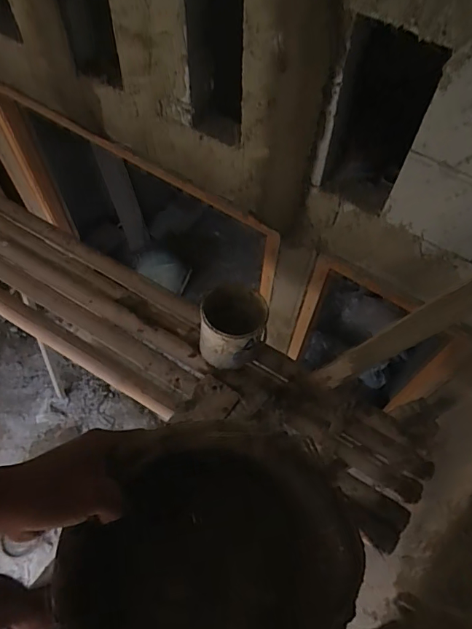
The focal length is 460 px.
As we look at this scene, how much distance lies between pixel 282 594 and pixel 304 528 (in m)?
0.060

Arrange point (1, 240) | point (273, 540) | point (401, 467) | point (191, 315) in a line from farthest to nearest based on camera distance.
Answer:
point (1, 240), point (191, 315), point (401, 467), point (273, 540)

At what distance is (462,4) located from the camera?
0.751m

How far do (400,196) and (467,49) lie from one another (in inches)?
13.00

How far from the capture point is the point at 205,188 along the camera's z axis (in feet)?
4.749

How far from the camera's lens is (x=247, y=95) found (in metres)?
1.094

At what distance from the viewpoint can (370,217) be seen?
3.828 feet

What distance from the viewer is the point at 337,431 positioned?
1.338 meters

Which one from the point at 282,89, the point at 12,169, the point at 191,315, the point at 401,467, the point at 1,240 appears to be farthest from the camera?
the point at 12,169

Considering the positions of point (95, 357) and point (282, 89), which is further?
point (95, 357)

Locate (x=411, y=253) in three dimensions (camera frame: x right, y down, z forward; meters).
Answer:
(0.436, -0.151, 1.165)

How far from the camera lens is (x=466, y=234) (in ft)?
3.426

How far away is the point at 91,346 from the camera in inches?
56.94

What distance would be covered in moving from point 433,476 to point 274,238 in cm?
83.3

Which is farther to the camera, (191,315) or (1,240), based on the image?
(1,240)

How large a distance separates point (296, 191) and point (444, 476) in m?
0.884

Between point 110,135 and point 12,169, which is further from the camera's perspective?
point 12,169

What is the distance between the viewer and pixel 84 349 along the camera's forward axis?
4.740 feet

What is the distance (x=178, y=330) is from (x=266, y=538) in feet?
3.587

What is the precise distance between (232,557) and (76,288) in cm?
129.3

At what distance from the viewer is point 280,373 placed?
1.414 m

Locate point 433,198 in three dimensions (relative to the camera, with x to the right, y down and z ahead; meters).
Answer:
(0.429, -0.252, 1.022)

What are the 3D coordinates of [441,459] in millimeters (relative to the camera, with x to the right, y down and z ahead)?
(589, 417, 1327)
